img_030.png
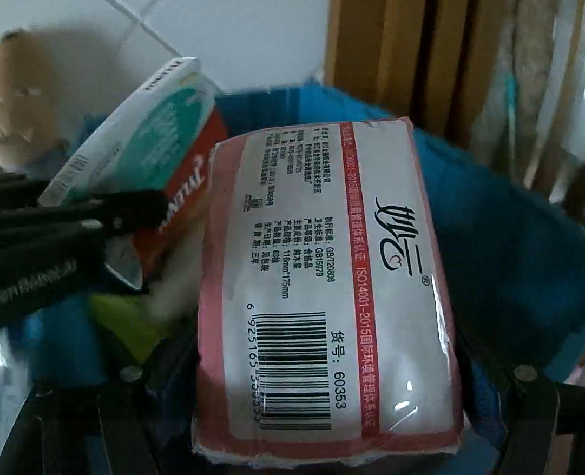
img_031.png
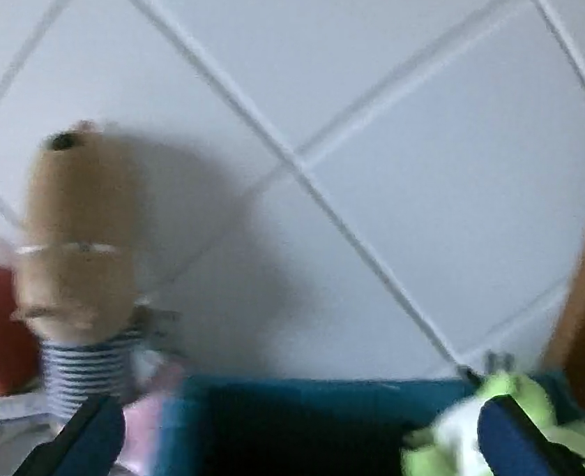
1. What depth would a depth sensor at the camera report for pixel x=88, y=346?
about 22 inches
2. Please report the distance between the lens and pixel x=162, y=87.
about 22 inches
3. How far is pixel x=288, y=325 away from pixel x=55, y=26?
about 24 inches
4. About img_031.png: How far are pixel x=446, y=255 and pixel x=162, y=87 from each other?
about 19 inches
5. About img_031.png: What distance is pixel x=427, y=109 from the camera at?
about 21 inches
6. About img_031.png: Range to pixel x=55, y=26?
about 21 inches
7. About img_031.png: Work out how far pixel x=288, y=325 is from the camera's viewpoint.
about 26 inches
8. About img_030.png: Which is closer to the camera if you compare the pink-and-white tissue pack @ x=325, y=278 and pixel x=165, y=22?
the pink-and-white tissue pack @ x=325, y=278
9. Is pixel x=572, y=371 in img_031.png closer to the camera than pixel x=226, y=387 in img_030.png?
no
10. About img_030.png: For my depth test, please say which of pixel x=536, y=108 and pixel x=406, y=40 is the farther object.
pixel x=536, y=108
